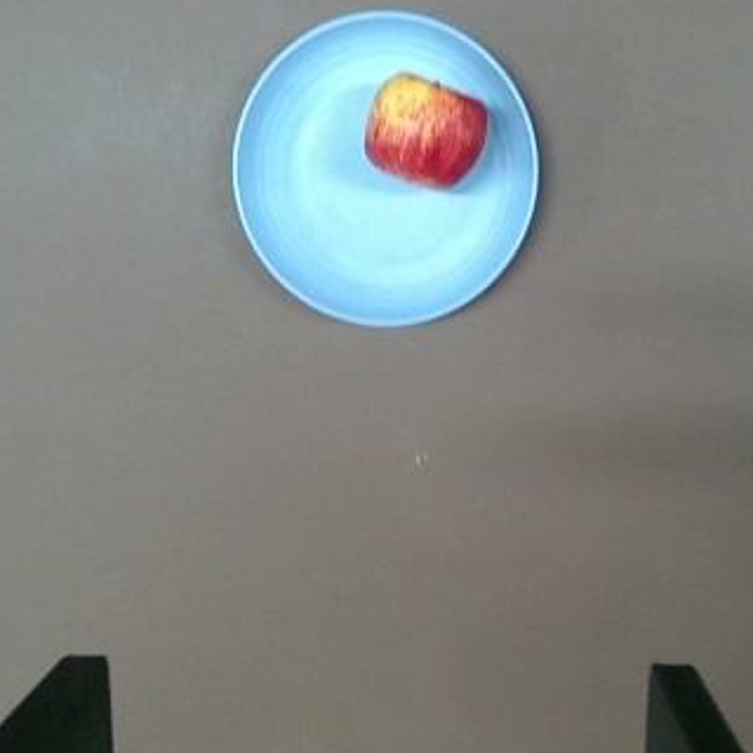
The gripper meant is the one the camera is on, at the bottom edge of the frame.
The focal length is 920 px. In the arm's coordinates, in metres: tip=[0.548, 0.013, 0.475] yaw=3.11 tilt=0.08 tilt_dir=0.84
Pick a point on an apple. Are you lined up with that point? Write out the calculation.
Apple: pixel (427, 128)
Going straight down, the gripper lands at: (459, 358)
Error right in the image ≈ -0.015 m
Error up in the image ≈ 0.149 m
Image right, in the arm's axes = (cos(yaw), sin(yaw)) = (cos(3.11), sin(3.11)) = (-1.000, 0.032)
Image up, in the arm's axes = (-sin(yaw), cos(yaw)) = (-0.032, -1.000)
Move = error right * image right + error up * image up = -0.015 * (-1.000, 0.032) + 0.149 * (-0.032, -1.000) = (0.010, -0.149) m
Target = tip + move = (0.548, 0.013) + (0.010, -0.149) = (0.558, -0.136) m
Length of the move = sqrt(0.010^2 + (-0.149)^2) = 0.149 m
Lined up (within 0.02 m)? 0.149 >= 0.02, so no
